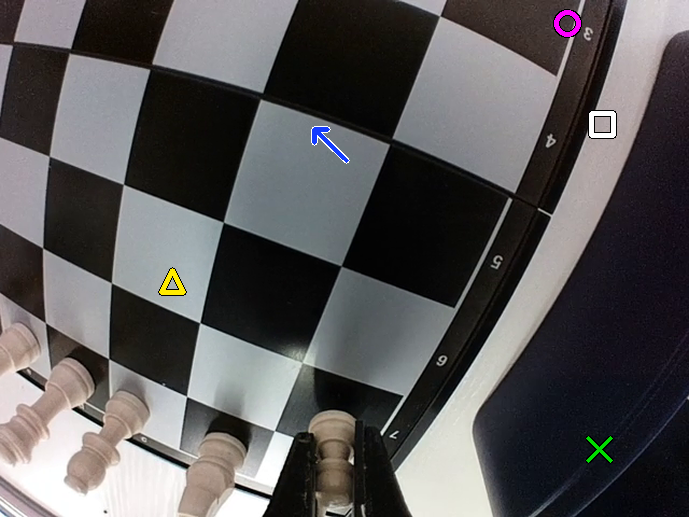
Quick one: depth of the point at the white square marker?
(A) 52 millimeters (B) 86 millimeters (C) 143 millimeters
B
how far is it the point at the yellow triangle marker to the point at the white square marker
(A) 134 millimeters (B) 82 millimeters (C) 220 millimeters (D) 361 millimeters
A
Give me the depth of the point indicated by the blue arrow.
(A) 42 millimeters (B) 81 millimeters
B
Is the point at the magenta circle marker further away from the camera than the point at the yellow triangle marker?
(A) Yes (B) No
B
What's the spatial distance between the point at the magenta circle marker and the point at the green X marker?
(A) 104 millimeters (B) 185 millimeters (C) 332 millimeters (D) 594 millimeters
A
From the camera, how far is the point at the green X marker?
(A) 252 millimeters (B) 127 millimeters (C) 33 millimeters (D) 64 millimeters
D
